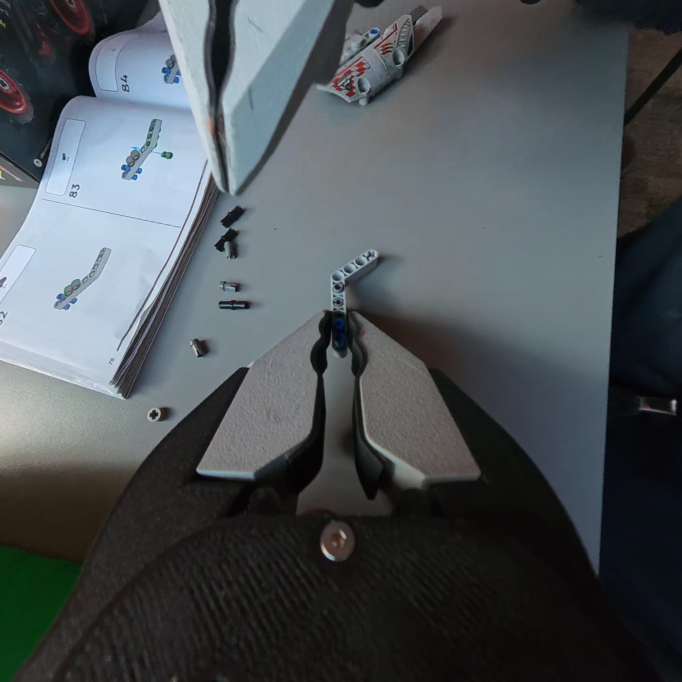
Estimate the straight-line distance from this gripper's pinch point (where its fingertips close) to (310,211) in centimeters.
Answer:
7.5

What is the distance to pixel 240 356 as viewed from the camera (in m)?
0.160

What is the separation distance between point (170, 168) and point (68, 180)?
0.253 feet

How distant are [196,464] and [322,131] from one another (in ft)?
0.714

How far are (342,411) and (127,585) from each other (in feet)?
0.353

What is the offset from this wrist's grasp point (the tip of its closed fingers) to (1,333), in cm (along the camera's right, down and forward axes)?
(-20.4, 1.1, 2.0)

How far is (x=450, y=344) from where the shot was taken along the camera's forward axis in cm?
15.0

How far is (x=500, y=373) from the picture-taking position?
144mm

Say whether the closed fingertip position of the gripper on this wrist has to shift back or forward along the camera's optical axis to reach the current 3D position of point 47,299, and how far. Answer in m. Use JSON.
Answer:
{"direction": "forward", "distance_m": 0.023}

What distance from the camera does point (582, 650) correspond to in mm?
39

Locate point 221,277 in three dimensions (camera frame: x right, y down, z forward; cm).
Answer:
(-7.3, -3.9, 17.4)

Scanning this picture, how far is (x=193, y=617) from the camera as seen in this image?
0.137 ft

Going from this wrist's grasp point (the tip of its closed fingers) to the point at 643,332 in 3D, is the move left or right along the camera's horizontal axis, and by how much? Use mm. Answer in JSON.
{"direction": "right", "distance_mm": 173}

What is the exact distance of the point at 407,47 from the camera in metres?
0.194

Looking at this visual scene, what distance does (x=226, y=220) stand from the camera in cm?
18.0

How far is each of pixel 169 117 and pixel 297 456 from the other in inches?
9.50

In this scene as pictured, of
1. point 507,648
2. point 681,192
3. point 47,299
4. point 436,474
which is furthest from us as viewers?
point 681,192

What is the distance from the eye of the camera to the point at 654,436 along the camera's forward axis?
0.145 m

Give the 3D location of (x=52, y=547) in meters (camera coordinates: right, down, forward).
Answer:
(-0.143, 0.102, 0.142)

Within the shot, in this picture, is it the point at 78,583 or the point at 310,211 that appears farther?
the point at 310,211

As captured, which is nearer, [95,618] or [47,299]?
[95,618]

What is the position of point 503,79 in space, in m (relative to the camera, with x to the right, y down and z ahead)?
(0.110, -0.177, 0.193)

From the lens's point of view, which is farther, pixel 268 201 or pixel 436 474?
pixel 268 201

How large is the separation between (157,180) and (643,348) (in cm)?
30.9

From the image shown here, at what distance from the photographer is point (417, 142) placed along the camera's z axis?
187 mm

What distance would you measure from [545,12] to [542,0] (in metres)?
0.014

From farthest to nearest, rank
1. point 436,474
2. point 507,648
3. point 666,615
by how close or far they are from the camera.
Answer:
point 666,615 > point 436,474 > point 507,648
